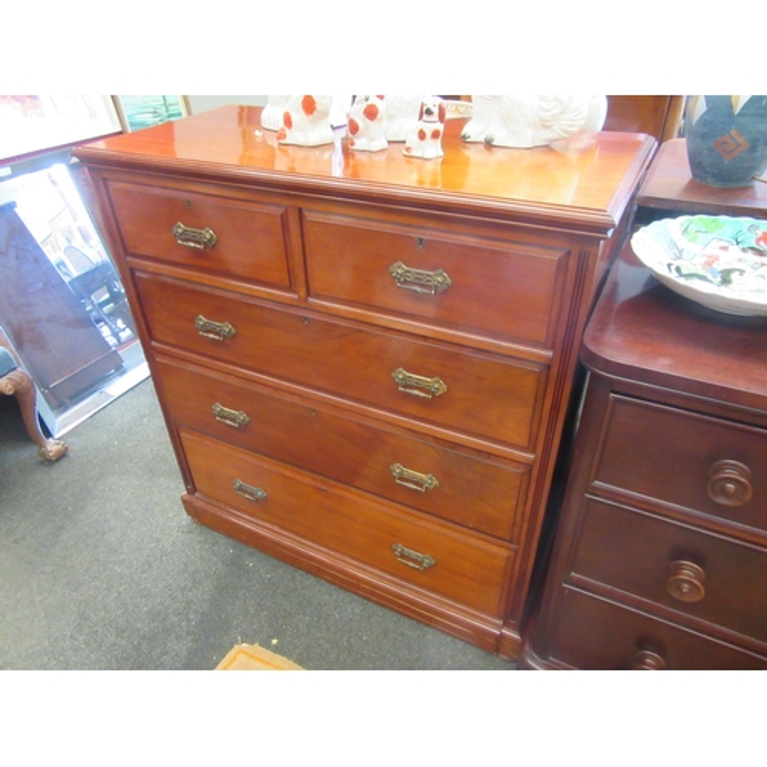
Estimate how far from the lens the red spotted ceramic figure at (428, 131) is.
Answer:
128.3 cm
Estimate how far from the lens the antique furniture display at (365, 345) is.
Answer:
137.1 cm
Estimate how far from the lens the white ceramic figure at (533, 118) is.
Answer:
128.7 cm
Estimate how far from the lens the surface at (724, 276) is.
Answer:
119.6 cm
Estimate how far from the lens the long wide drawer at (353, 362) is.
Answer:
141.1 cm
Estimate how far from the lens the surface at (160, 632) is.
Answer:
176.3 cm
